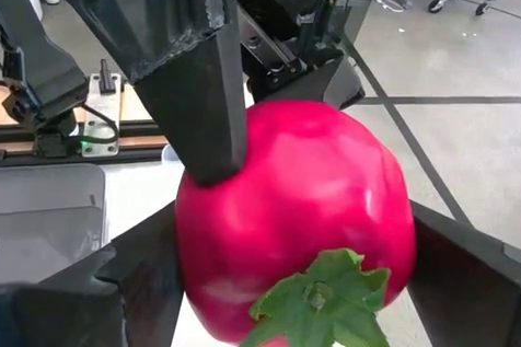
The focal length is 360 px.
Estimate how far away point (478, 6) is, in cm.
346.9
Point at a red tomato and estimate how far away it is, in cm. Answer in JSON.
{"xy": [314, 198], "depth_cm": 7.5}
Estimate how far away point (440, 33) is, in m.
3.05
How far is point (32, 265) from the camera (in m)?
0.41
